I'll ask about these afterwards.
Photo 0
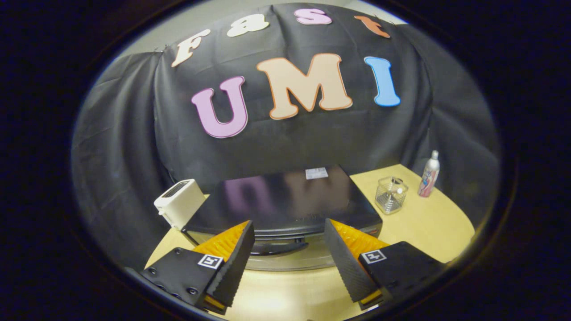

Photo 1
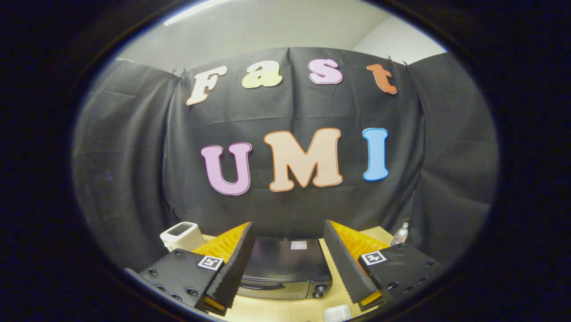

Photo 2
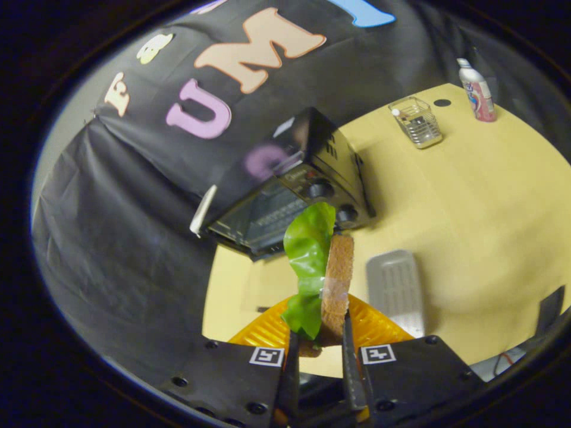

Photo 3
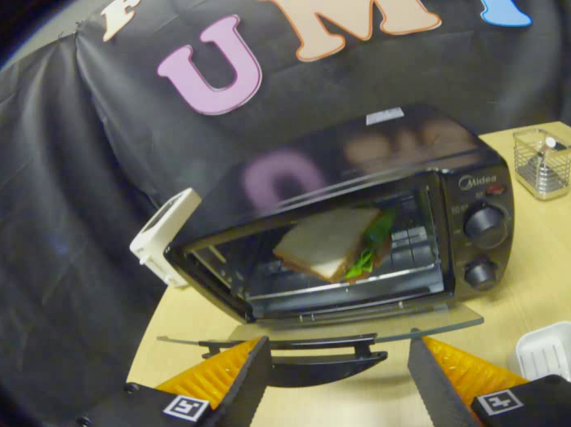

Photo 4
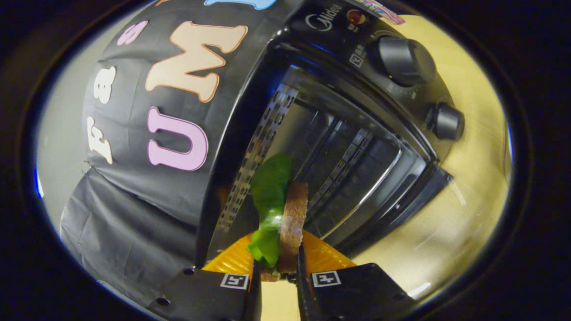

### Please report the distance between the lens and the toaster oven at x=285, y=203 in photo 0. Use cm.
24.4 cm

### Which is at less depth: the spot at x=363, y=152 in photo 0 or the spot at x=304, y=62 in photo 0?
The spot at x=304, y=62 in photo 0

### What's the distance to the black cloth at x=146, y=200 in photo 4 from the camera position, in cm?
68.1 cm

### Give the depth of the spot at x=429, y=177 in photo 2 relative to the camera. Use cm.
30.2 cm

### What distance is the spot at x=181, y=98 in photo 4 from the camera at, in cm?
45.3 cm

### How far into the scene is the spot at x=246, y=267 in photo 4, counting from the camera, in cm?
7.3 cm

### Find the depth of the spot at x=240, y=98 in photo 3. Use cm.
66.4 cm

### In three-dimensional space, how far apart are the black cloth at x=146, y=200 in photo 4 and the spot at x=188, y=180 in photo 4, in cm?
41.6 cm

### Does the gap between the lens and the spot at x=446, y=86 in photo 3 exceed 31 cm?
Yes

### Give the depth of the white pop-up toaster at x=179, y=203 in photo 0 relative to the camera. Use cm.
41.0 cm

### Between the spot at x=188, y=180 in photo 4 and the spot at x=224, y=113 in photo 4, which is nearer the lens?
The spot at x=224, y=113 in photo 4

